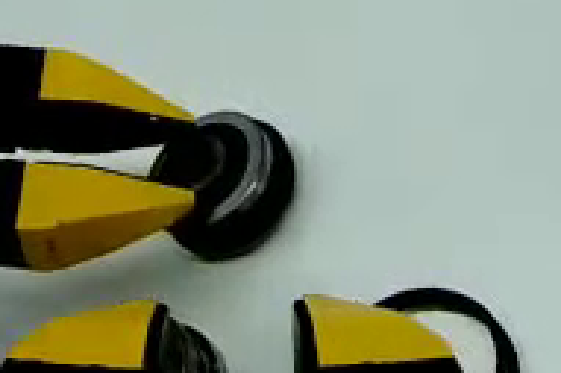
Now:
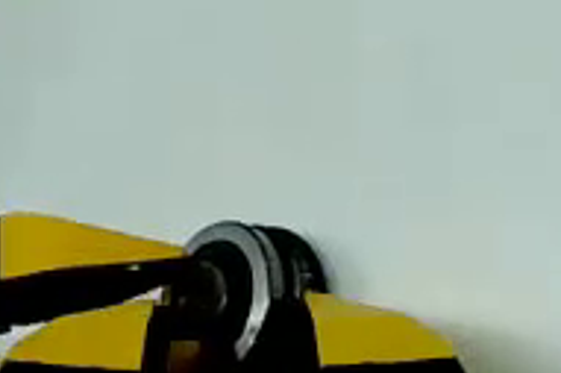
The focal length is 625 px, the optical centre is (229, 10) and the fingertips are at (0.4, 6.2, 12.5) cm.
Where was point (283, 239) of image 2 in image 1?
[277, 141]
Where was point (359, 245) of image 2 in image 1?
[333, 172]
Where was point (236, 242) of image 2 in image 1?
[242, 129]
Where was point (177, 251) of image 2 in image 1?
[190, 118]
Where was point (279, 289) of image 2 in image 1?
[265, 179]
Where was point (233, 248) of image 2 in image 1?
[238, 133]
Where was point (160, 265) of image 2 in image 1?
[174, 124]
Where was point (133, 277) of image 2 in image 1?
[150, 127]
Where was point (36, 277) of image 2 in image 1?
[71, 103]
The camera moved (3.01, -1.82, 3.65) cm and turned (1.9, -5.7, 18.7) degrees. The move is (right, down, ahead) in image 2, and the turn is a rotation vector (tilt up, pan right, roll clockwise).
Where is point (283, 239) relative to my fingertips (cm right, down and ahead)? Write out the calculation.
In image 1: (277, 141)
Lens distortion: too large to triangulate
Estimated depth ≈ 14.0 cm
Right of the camera ≈ 1.3 cm
Down from the camera ≈ 5.4 cm
Offset = (right, down, depth) - fingertips = (1.3, 5.4, 14.0) - (0.4, 6.2, 12.5) = (0.9, -0.8, 1.5) cm
Between the fingers? maybe
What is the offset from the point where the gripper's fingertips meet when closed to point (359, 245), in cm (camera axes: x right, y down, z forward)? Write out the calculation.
In image 1: (333, 172)
Lens distortion: too large to triangulate
Estimated depth ≈ 13.4 cm
Right of the camera ≈ 3.0 cm
Down from the camera ≈ 5.4 cm
Offset = (right, down, depth) - fingertips = (3.0, 5.4, 13.4) - (0.4, 6.2, 12.5) = (2.6, -0.8, 0.9) cm
Between the fingers? maybe
